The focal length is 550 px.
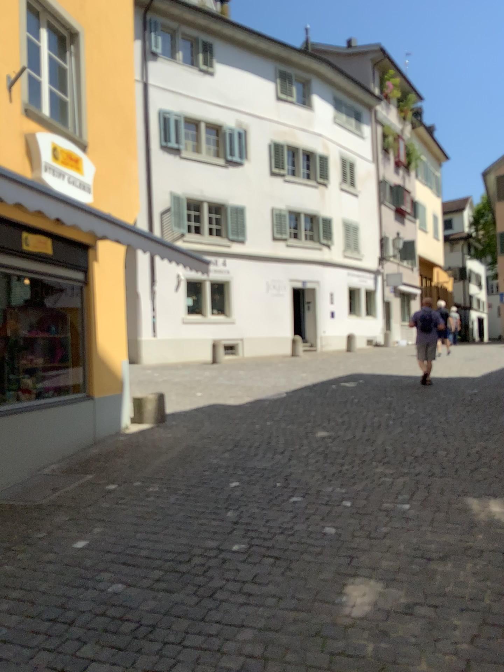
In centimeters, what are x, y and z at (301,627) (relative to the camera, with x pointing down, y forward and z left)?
(145, 272, -24)

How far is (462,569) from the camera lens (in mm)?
3225

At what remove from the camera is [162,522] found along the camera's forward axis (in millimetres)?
4223

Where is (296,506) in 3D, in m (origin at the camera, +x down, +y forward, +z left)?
(1.37, 4.39, -0.35)

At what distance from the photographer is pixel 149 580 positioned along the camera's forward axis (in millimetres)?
3295

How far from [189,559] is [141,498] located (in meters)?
1.37

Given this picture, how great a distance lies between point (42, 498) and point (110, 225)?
2560 millimetres

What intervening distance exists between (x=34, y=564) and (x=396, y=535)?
2.41m

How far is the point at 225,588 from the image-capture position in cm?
315

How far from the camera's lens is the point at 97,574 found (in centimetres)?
340

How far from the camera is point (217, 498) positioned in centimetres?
467

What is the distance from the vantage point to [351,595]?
3.00 metres

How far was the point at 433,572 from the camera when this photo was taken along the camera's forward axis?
321 centimetres

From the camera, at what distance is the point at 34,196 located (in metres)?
3.42

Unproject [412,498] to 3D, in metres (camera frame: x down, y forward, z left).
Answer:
(1.33, 4.46, -1.29)
